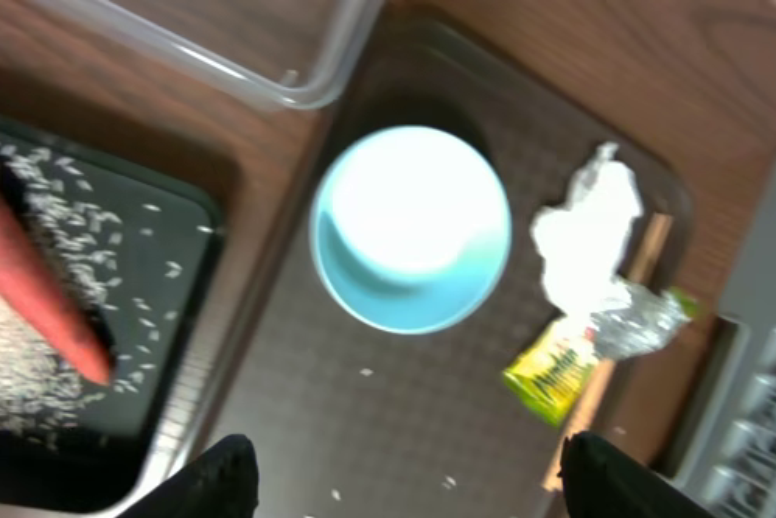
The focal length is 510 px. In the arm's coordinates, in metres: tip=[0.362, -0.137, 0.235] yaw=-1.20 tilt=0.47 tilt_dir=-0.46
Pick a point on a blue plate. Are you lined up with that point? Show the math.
Blue plate: at (415, 305)
Spot straight below the gripper: (276, 279)
Gap right in the image ≈ 0.085 m
Gap up in the image ≈ -0.017 m
Image right, in the arm's axes = (cos(yaw), sin(yaw)) = (cos(-1.20), sin(-1.20)) = (0.362, -0.932)
Image up, in the arm's axes = (-sin(yaw), cos(yaw)) = (0.932, 0.362)
Move = gap right · image right + gap up · image up = 0.085 · (0.362, -0.932) + (-0.017) · (0.932, 0.362) = (0.015, -0.085) m
Target = tip + move = (0.362, -0.137) + (0.015, -0.085) = (0.377, -0.222) m
Distance to move = √(0.015² + (-0.085)²) = 0.086 m
Lined up (within 0.02 m)? 0.086 ≥ 0.02, so no
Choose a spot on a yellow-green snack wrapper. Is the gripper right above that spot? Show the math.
Yellow-green snack wrapper: at (548, 375)
Spot straight below the gripper: (276, 279)
Gap right in the image ≈ 0.198 m
Gap up in the image ≈ -0.080 m
Image right, in the arm's axes = (cos(yaw), sin(yaw)) = (cos(-1.20), sin(-1.20)) = (0.362, -0.932)
Image up, in the arm's axes = (-sin(yaw), cos(yaw)) = (0.932, 0.362)
Move = gap right · image right + gap up · image up = 0.198 · (0.362, -0.932) + (-0.080) · (0.932, 0.362) = (-0.003, -0.213) m
Target = tip + move = (0.362, -0.137) + (-0.003, -0.213) = (0.359, -0.350) m
Distance to move = √((-0.003)² + (-0.213)²) = 0.213 m
Lined up (within 0.02 m)? 0.213 ≥ 0.02, so no
